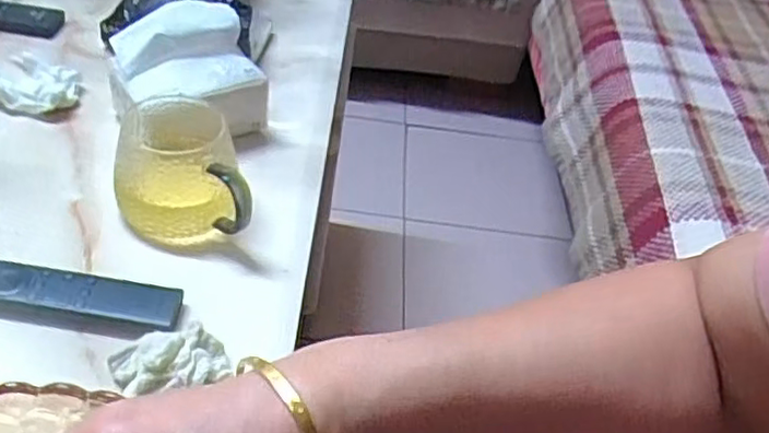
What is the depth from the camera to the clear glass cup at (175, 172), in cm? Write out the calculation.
Opposite edges: (181, 97), (181, 247)
Physical size across the view ≈ 11.9 cm
Apparent size = 247 - 97 = 150 px
Focal length ≈ 720 px
Distance from the camera = focal length × physical size / apparent size = 720 × 11.9 / 150 = 57.1 cm
